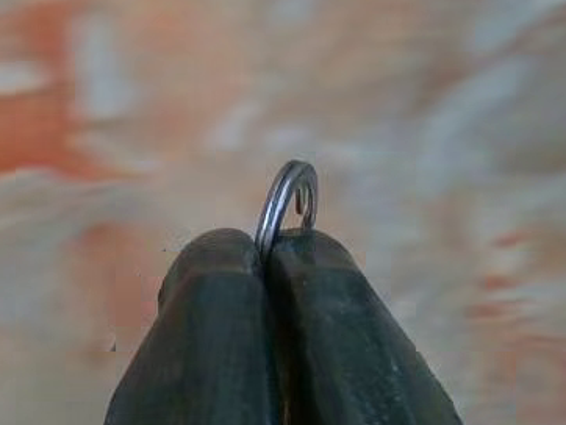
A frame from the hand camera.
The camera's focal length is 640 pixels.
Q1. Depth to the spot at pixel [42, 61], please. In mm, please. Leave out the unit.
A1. 196

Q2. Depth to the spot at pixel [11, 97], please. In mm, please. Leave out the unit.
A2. 197

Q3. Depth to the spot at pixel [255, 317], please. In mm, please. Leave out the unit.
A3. 68

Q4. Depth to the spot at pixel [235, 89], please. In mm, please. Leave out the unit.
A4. 224

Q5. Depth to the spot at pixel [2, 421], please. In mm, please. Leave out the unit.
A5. 257

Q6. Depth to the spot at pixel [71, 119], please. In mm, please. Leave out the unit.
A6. 208

